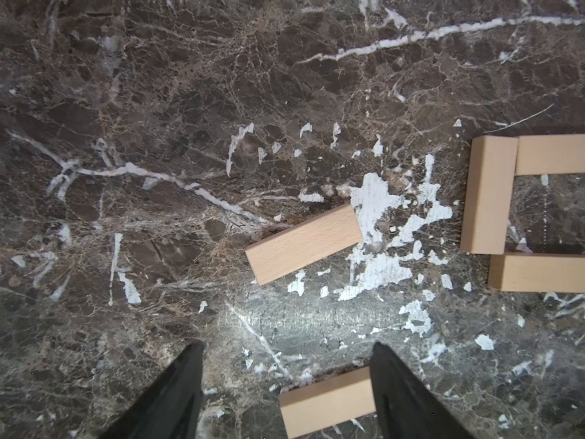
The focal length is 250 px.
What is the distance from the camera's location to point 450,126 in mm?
209

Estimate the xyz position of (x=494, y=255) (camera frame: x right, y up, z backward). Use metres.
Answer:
(0.177, -0.030, -0.220)

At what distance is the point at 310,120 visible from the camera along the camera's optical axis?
0.196 meters

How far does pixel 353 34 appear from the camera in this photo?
19.4 cm

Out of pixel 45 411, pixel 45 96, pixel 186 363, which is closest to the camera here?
pixel 186 363

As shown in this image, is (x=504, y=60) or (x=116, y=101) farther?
(x=504, y=60)

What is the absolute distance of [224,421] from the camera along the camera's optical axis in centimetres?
21.2

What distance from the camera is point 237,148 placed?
193mm

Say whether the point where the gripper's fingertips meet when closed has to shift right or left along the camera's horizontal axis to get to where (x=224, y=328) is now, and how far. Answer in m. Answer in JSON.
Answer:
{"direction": "left", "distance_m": 0.055}

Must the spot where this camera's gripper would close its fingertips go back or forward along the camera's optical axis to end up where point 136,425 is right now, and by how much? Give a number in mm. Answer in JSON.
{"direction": "back", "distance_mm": 38}

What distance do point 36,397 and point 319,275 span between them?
0.249 m

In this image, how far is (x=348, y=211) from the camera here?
0.630 ft

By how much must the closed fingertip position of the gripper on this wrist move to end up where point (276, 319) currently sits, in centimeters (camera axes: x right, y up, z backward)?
(-1.2, -2.9, -11.4)

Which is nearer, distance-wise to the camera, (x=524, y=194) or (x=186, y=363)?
(x=186, y=363)

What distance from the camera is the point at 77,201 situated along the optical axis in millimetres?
184

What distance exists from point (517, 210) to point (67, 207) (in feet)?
1.228

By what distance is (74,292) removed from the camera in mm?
190

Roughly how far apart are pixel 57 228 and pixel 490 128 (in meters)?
0.359

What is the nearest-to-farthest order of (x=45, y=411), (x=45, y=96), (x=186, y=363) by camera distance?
(x=186, y=363) → (x=45, y=96) → (x=45, y=411)

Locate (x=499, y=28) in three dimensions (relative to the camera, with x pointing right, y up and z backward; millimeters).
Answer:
(169, 146, -205)

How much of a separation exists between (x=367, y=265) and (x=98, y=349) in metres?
0.231

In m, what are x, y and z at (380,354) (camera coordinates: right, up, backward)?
(0.033, -0.047, -0.092)

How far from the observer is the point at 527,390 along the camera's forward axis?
24.0 centimetres

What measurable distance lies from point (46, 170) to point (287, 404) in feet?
0.836

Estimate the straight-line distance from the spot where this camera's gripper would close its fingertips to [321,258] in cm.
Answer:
10.4

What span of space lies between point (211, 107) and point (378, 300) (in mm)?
204
